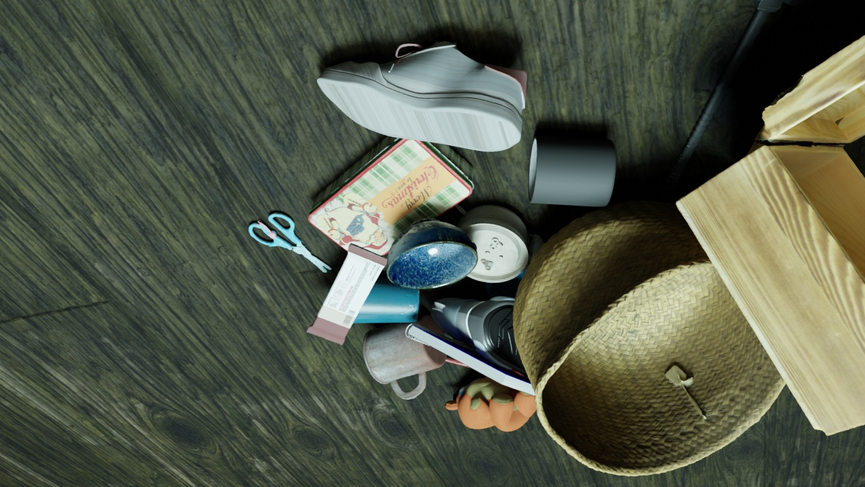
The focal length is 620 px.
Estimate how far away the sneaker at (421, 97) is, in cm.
66.3
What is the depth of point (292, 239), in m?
0.89
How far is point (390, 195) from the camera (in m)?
0.76
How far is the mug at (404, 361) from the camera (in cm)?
97.7
